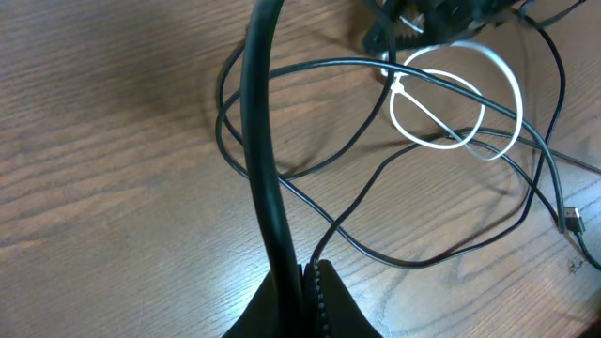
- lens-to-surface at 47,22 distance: 25.1 centimeters.
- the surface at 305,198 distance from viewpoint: 29.0 centimeters.
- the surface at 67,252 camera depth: 24.3 centimeters.
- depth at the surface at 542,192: 35.8 centimeters.
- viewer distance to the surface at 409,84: 32.7 centimeters.
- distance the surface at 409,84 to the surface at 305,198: 16.7 centimeters.
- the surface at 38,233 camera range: 23.9 centimeters.
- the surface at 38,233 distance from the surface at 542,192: 50.8 centimeters.
